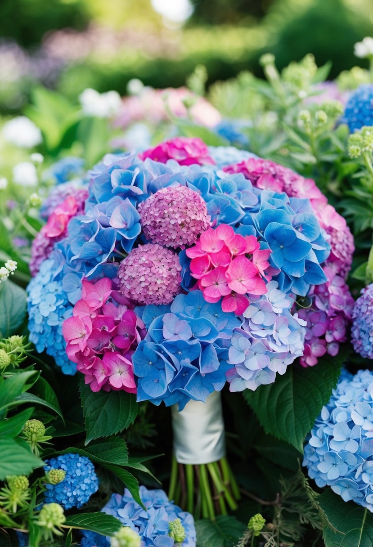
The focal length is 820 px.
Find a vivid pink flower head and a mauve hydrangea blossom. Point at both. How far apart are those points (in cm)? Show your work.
Vivid pink flower head: at (180, 152), depth: about 104.1 cm
Mauve hydrangea blossom: at (103, 337), depth: about 89.2 cm
Offset across the image: about 23.9 cm
Depth offset = 104.1 - 89.2 = 14.9 cm
Distance = sqrt(offset across the image^2 + depth offset^2) = sqrt(23.9^2 + 14.9^2) = 28.2 cm
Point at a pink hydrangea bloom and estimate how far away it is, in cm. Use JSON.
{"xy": [316, 200], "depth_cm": 101.1}
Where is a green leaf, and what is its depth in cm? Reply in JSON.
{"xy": [294, 399], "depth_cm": 97.4}
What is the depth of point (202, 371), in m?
0.86
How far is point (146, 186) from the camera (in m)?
0.95
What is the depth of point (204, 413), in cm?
97.3
